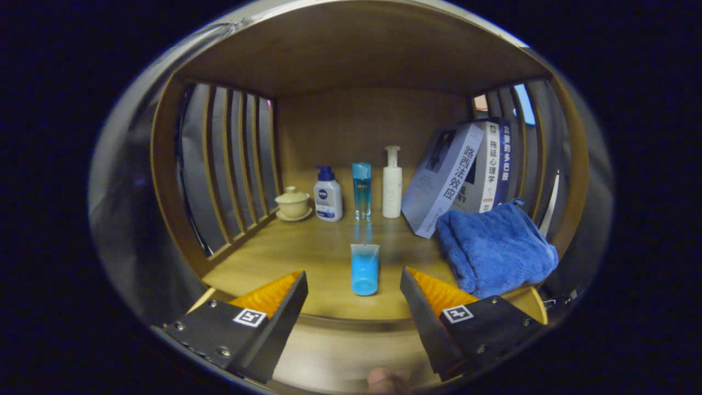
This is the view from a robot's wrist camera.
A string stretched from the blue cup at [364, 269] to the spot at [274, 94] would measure 47.9 centimetres.
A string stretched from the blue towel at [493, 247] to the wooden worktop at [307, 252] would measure 28.1 centimetres.
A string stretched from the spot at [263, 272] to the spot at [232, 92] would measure 37.7 centimetres.
